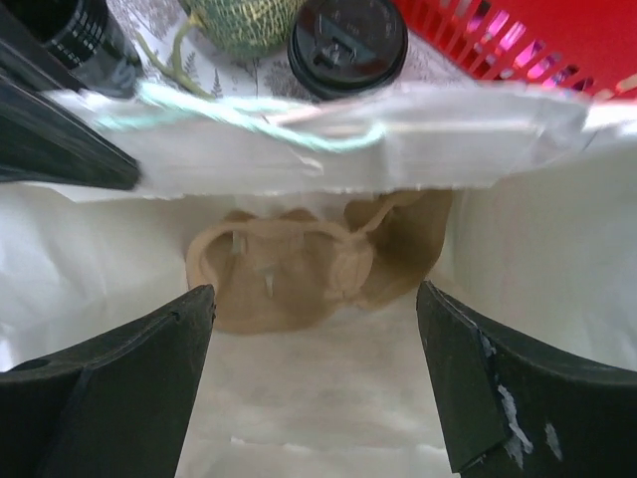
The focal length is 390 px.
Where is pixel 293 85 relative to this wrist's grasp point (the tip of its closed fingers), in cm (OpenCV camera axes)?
(-2.4, -17.6, 23.7)

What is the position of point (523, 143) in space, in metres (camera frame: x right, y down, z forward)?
(0.053, -0.026, 0.100)

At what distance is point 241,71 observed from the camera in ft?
1.27

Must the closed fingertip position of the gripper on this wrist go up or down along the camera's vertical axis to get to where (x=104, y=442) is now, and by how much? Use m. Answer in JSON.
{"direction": "down", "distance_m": 0.019}

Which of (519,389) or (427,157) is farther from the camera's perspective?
(427,157)

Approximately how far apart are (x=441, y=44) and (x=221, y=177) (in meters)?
0.33

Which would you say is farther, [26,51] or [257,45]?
[257,45]

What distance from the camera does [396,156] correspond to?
10.3cm

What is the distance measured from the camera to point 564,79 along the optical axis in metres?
0.29

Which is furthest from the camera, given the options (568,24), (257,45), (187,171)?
(257,45)

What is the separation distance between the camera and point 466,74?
377 mm

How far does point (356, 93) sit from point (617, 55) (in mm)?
164

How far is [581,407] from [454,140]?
6.5 cm

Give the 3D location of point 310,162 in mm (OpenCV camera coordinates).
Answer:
(-2, -22, 105)

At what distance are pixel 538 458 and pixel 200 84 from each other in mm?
408

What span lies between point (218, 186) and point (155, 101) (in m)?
0.04

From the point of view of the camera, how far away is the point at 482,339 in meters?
0.09

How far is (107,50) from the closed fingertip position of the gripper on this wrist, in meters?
0.29

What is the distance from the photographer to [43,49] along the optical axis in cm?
9.9

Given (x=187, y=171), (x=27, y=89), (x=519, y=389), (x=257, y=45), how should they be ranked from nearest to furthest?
(x=519, y=389) → (x=27, y=89) → (x=187, y=171) → (x=257, y=45)

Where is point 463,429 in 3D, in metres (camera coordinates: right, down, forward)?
(0.038, 0.049, 0.102)

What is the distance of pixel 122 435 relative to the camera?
0.08 meters

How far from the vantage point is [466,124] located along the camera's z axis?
9.5cm

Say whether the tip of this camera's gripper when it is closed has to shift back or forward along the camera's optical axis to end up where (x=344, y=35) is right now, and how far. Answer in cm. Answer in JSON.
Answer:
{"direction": "forward", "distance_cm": 13.5}

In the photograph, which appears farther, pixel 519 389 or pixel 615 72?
pixel 615 72

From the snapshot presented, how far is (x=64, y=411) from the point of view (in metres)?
0.06

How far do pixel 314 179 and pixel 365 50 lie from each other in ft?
0.70
